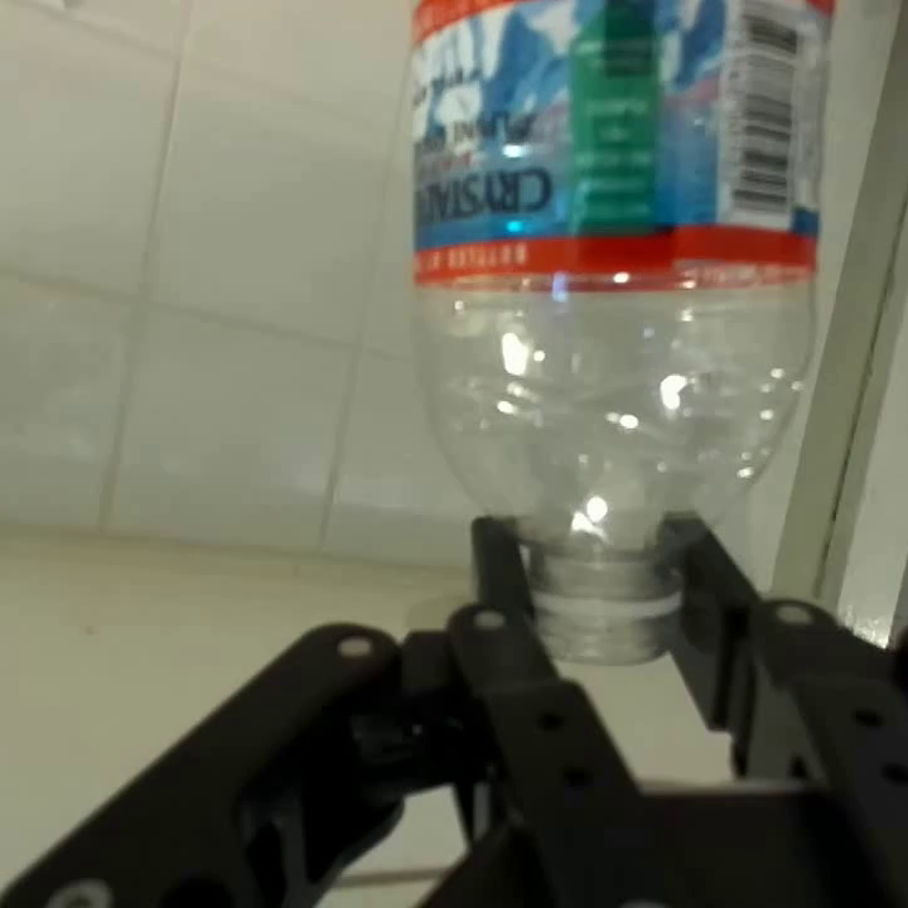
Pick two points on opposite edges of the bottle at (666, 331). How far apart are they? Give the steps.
Physical size ≈ 6.3 cm
Edge pixels: (414, 331), (812, 331)
Size in pixels = 812 - 414 = 398 px
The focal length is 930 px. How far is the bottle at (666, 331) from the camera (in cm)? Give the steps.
Depth = focal length · physical size / size in pixels = 930 · 6.3 / 398 = 14.7 cm
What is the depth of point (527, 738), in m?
0.094
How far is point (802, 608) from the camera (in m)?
0.128
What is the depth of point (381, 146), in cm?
46.8
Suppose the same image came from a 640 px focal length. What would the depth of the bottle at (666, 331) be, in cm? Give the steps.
Depth = focal length · physical size / size in pixels = 640 · 6.3 / 398 = 10.1 cm
